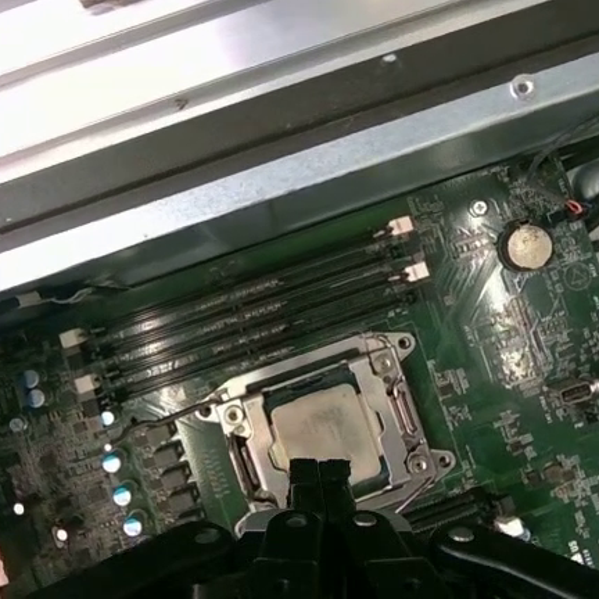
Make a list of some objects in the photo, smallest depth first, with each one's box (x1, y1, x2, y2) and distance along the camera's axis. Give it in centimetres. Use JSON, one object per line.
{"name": "silver CPU processor", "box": [198, 333, 455, 509], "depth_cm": 23.7}
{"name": "black cable", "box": [112, 399, 219, 444], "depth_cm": 24.4}

